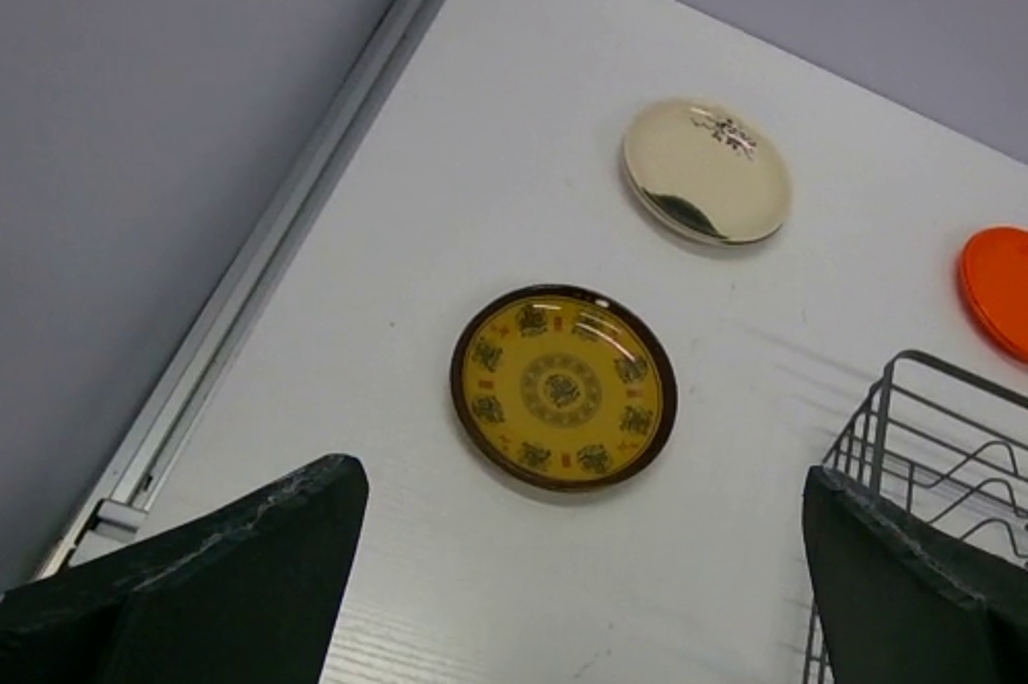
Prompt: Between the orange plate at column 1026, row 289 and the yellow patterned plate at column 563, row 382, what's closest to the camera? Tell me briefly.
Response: That's the yellow patterned plate.

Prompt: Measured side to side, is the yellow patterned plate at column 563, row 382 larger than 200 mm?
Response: no

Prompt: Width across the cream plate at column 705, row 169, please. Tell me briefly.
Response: 150 mm

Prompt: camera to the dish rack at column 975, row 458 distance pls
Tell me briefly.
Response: Roughly 640 mm from the viewpoint.

